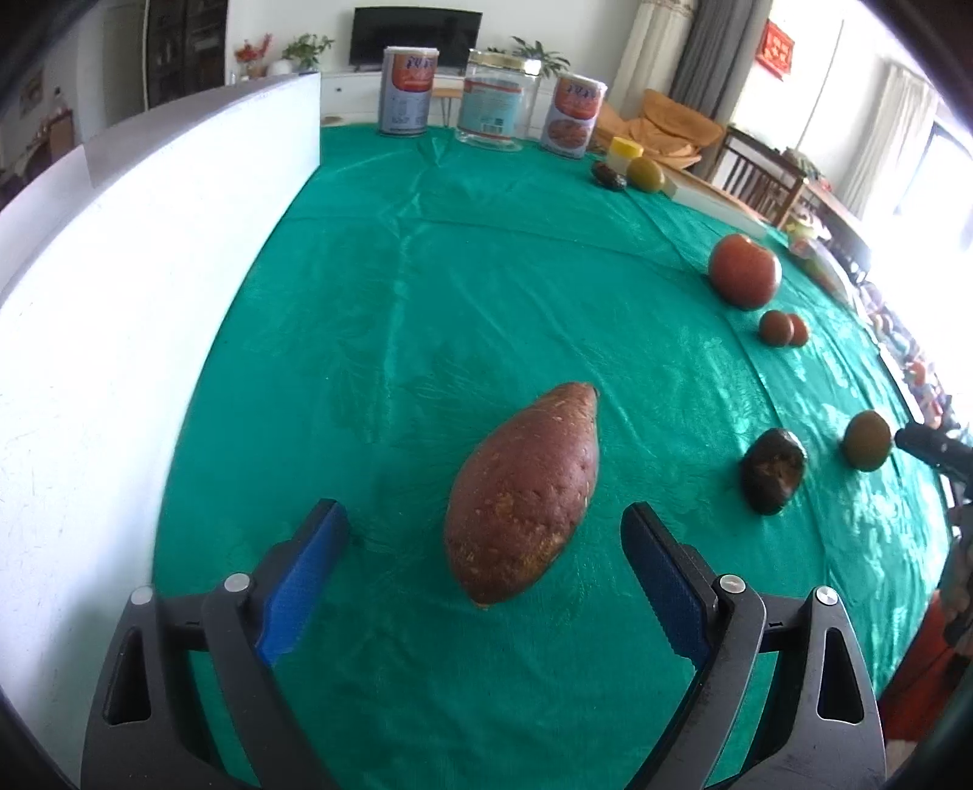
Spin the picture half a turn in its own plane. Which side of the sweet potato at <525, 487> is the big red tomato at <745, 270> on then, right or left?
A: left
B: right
A: left
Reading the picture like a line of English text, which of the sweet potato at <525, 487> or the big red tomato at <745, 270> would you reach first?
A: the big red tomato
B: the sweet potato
B: the sweet potato
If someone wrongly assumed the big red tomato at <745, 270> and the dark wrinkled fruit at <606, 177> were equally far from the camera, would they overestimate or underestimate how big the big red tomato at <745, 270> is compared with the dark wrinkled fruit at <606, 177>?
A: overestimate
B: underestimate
A: overestimate
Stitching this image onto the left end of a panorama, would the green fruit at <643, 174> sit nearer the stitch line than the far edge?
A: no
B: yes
B: yes
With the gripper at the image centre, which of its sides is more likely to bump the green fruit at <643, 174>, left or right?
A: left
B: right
B: right
